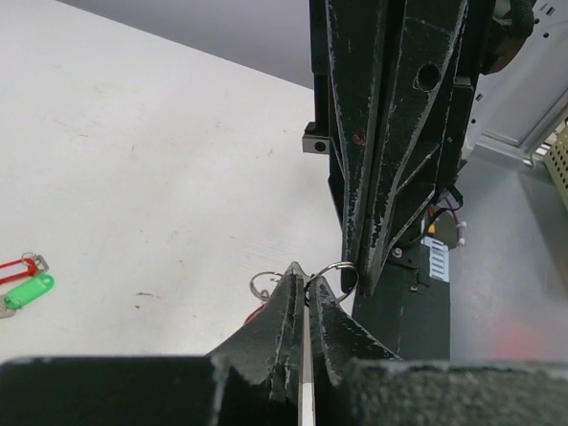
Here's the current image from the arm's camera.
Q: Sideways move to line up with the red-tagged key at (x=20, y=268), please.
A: 12.0 in to the left
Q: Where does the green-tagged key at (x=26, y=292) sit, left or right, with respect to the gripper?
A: left
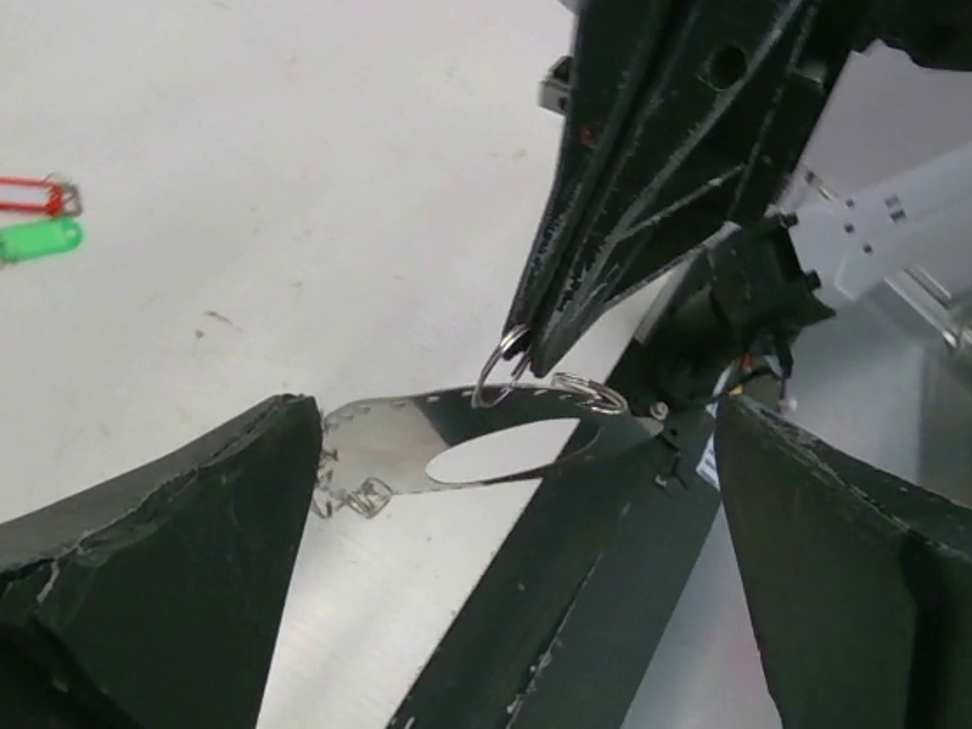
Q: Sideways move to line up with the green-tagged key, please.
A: 11.2 in to the left
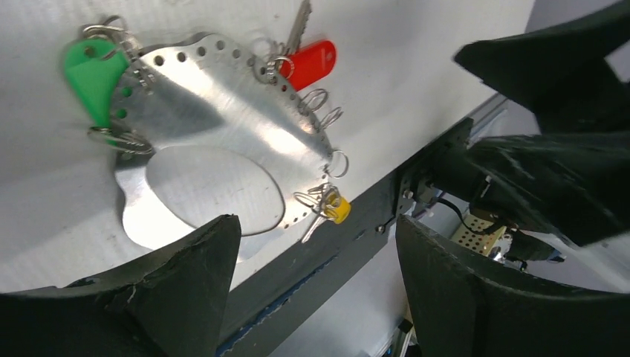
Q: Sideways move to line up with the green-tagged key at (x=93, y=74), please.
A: 3.3 in to the left
